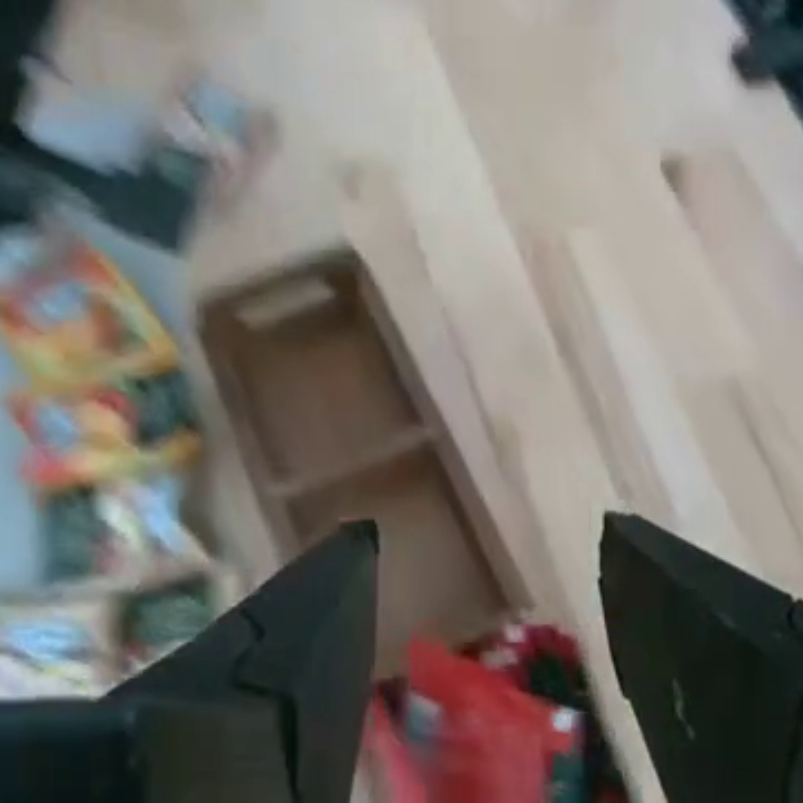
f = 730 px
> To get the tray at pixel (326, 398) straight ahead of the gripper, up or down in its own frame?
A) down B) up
A
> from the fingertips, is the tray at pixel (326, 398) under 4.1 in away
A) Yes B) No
B
